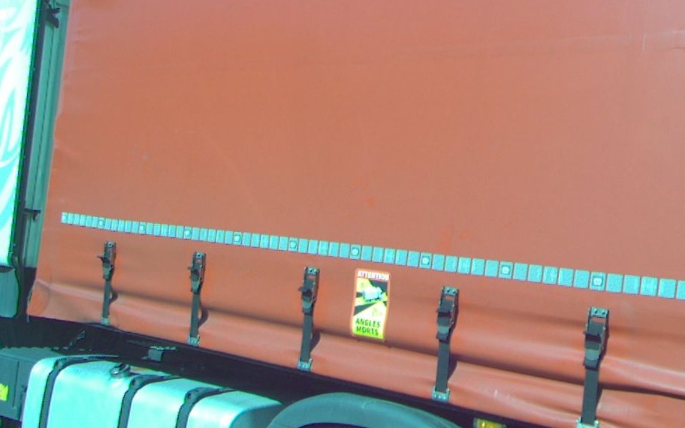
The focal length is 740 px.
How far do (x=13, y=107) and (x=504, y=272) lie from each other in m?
3.14

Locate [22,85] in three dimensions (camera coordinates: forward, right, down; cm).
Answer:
(465, -171, -65)

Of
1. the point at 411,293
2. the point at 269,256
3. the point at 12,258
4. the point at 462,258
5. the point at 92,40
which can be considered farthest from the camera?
the point at 12,258

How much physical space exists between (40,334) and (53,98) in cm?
138

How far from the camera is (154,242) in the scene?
3.82m

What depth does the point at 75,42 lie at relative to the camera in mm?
4967

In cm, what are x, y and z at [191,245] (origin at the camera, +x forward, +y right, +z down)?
(357, -66, 15)

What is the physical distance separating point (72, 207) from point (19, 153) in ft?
2.28

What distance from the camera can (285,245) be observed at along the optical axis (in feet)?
9.52

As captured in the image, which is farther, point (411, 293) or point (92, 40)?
point (92, 40)

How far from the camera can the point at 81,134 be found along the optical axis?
4.07 metres

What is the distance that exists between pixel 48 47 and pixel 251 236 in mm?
1948

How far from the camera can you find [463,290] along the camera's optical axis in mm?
2863

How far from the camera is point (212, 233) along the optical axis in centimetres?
329

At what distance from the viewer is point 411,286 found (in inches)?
120

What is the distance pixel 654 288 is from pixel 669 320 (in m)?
0.25

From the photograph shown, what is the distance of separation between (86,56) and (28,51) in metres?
0.41

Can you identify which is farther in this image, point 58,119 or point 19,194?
point 58,119

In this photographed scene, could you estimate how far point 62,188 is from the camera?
16.0 ft

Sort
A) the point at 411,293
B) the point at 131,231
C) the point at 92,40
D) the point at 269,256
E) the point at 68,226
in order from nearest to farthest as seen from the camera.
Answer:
the point at 411,293 → the point at 269,256 → the point at 131,231 → the point at 92,40 → the point at 68,226

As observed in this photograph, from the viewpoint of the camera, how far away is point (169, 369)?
3.98 m

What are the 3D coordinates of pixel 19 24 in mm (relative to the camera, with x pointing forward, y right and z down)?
(4807, -1765, -996)
